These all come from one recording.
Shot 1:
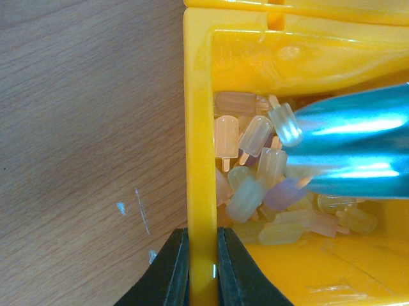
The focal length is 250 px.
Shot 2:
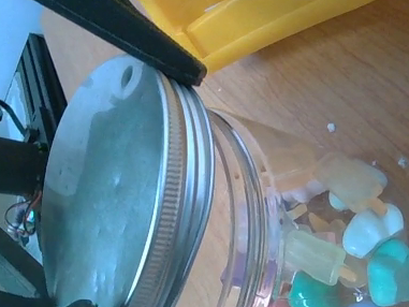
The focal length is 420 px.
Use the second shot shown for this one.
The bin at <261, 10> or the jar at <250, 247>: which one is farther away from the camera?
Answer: The bin.
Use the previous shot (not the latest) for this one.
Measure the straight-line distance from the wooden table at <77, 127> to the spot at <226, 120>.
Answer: ~4 inches.
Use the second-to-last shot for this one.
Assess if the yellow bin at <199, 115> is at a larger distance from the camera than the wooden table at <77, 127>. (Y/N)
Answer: N.
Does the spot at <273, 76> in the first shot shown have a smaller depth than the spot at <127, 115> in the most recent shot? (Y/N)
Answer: N.
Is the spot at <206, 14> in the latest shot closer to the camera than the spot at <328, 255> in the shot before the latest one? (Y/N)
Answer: N.
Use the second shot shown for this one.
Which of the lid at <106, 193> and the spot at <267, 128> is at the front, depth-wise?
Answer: The lid at <106, 193>.
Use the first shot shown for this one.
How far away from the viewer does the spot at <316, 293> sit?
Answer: ~4 inches.
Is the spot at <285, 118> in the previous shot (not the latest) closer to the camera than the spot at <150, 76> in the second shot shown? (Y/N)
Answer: N.
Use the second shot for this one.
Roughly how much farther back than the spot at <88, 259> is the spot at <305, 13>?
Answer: ~3 inches.
